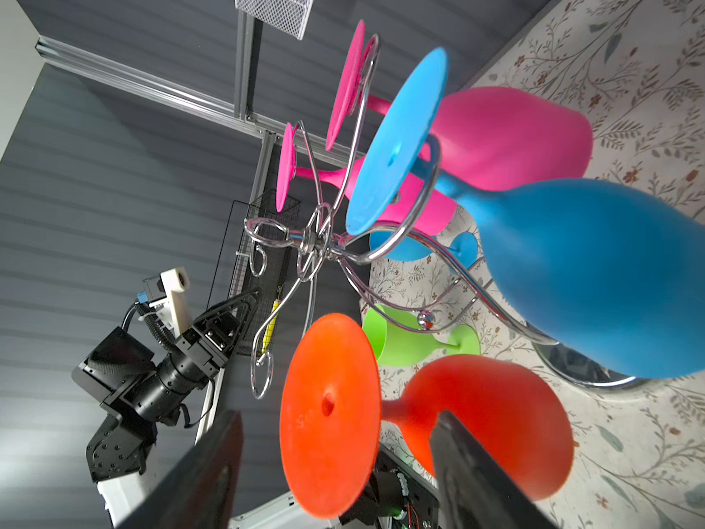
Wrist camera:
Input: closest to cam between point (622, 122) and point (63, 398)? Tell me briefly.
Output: Between point (622, 122) and point (63, 398), the lens is nearest to point (622, 122).
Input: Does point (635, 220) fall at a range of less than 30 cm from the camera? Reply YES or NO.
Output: YES
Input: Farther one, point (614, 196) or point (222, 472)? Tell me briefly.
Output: As for point (614, 196) and point (222, 472), the farther away is point (614, 196).
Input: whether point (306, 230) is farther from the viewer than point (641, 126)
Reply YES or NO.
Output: NO
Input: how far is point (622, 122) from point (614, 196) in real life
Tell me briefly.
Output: From point (614, 196) to point (622, 122) it is 31.6 cm.
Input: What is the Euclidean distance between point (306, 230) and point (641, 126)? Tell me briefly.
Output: The distance separating point (306, 230) and point (641, 126) is roughly 37.9 cm.
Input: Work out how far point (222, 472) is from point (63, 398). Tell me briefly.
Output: Going straight from point (222, 472) to point (63, 398) covers 84.8 cm.
